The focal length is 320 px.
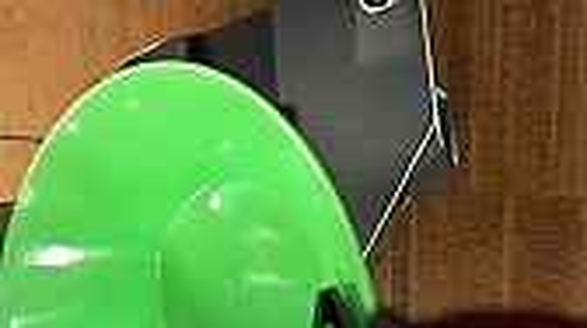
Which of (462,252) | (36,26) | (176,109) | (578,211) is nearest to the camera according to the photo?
(176,109)

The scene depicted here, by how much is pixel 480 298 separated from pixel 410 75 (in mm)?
536

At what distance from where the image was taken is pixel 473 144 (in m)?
0.644

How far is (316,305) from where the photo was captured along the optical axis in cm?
12.0

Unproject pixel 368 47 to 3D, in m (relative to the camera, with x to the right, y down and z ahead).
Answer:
(0.107, -0.166, 0.446)

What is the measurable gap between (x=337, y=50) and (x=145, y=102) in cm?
36.4

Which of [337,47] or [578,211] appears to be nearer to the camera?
[337,47]

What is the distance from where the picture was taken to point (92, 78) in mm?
1134

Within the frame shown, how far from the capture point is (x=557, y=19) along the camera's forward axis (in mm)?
566

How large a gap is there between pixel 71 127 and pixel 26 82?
1.576 metres

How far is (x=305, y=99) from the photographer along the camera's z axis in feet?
1.602

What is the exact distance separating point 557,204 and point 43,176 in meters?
0.766

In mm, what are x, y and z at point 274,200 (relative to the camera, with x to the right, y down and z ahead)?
(-9, 19, 161)

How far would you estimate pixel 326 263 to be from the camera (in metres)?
0.139

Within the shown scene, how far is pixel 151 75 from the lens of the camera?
0.149 meters

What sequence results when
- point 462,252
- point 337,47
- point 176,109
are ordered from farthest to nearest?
point 462,252
point 337,47
point 176,109

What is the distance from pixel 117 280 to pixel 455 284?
71.4 cm

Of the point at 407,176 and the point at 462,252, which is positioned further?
the point at 462,252

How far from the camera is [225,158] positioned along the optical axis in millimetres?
170

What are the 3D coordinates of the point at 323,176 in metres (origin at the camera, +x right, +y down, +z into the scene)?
(0.011, 0.005, 0.117)

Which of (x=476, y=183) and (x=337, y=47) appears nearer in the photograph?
(x=337, y=47)

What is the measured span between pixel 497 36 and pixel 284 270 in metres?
0.670

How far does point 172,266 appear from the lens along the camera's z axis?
0.595ft
